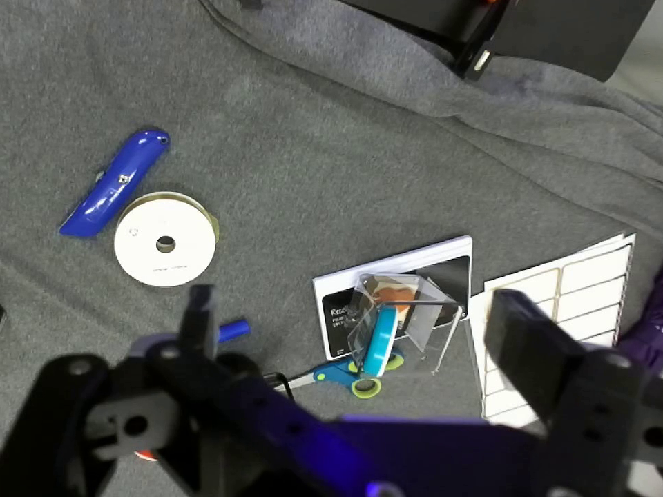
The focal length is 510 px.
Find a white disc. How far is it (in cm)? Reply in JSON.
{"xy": [166, 240], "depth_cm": 52.3}
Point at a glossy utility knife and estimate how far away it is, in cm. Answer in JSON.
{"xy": [139, 154], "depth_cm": 47.7}
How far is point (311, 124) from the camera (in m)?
0.510
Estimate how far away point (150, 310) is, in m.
0.579
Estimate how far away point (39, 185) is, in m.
0.485
